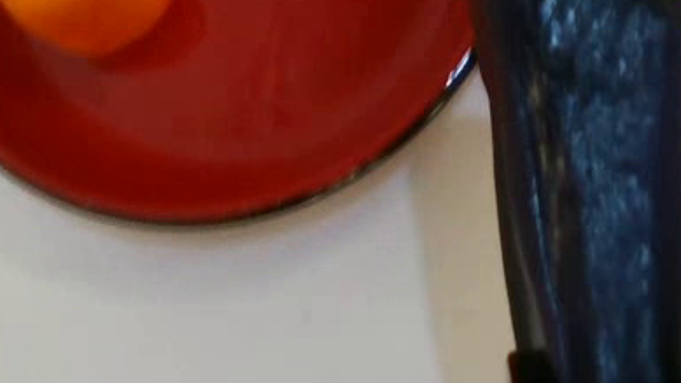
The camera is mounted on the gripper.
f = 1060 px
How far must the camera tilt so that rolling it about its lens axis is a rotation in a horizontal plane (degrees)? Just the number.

18

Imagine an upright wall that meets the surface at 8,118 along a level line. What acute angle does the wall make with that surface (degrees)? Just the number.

33

